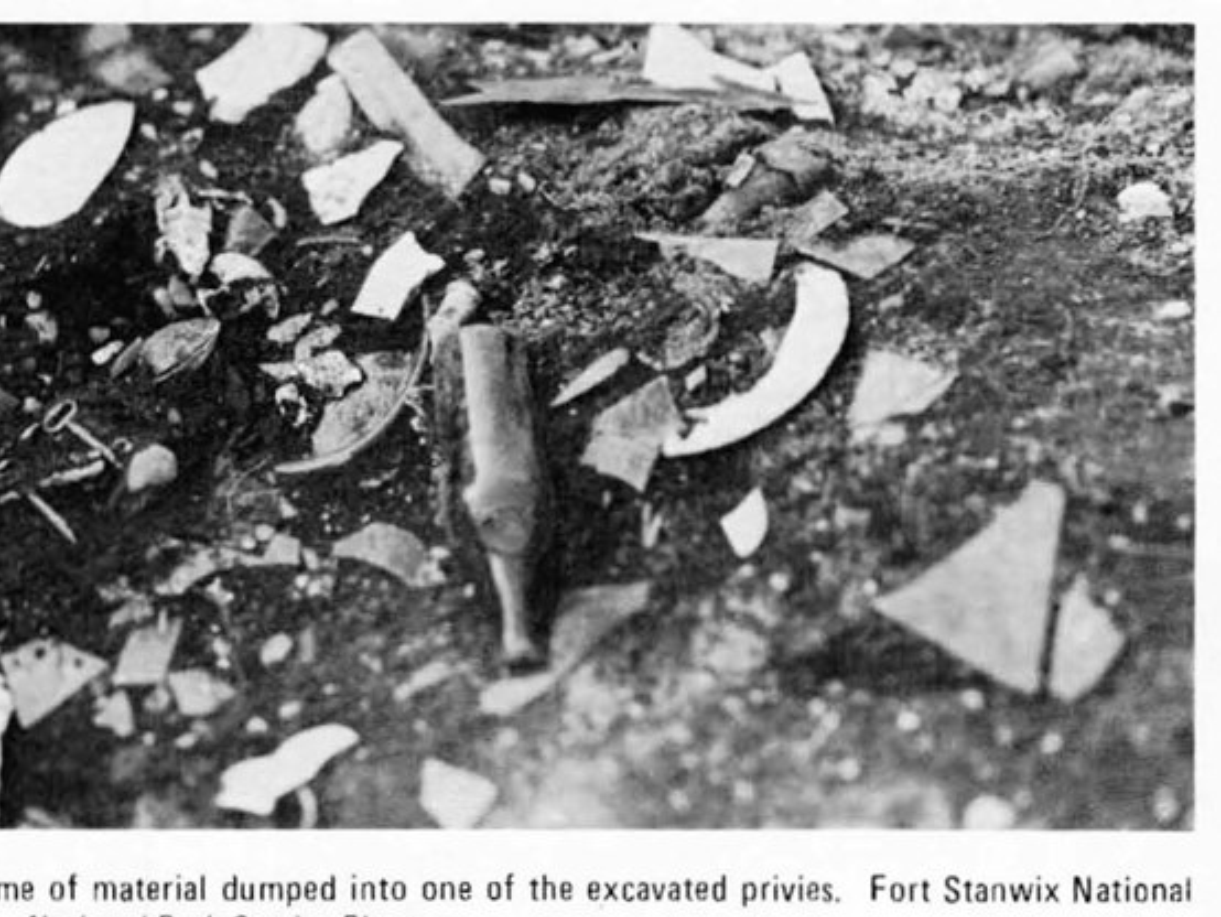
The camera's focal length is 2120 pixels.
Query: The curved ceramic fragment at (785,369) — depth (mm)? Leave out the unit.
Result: 1210
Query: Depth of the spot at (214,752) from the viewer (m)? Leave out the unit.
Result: 1.148
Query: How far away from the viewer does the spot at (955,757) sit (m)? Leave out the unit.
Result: 1.107
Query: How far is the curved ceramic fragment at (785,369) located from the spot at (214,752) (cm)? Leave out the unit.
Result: 38.7
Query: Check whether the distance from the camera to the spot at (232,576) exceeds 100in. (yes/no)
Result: No
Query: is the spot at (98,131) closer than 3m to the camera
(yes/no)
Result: Yes
